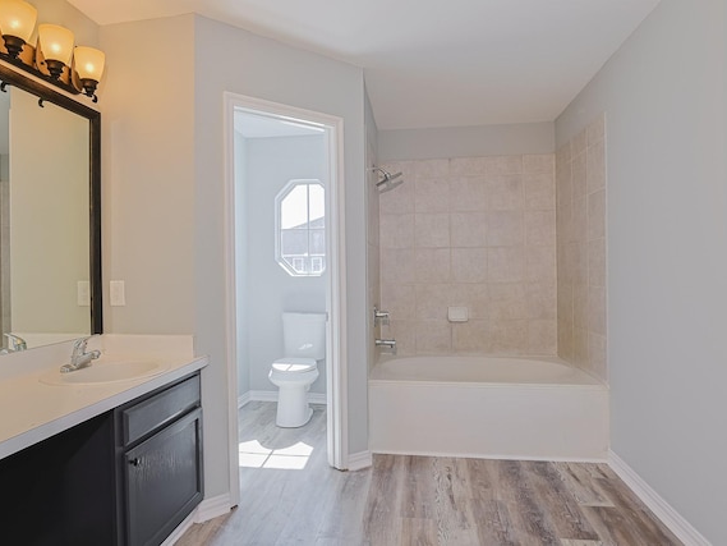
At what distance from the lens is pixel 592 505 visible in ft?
7.39

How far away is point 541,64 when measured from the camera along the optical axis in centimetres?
273

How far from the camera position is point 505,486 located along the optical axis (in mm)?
2466

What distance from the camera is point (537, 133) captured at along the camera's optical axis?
12.3ft

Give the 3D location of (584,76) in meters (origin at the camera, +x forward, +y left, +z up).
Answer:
(2.88, -1.41, 1.26)

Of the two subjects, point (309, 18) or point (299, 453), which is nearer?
point (309, 18)

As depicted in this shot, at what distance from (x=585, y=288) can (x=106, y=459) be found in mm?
2914

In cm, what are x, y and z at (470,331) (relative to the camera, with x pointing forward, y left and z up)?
(380, -91, -50)

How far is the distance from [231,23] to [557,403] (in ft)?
9.20

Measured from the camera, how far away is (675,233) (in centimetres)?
200

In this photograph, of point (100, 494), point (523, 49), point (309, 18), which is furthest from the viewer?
point (523, 49)

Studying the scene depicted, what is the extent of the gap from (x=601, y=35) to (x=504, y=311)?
83.0 inches

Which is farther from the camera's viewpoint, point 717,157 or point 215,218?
point 215,218

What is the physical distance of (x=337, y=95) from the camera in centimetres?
259

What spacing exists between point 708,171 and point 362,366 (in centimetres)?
189

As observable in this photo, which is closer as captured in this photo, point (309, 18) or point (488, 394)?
point (309, 18)

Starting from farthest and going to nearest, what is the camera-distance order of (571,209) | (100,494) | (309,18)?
(571,209) → (309,18) → (100,494)

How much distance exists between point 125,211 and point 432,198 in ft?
8.02

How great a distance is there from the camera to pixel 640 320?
2338 mm

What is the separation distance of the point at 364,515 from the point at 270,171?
2946 mm

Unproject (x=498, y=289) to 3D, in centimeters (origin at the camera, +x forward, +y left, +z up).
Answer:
(379, -114, -14)

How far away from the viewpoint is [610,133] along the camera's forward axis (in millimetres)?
2667

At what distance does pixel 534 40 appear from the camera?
242cm
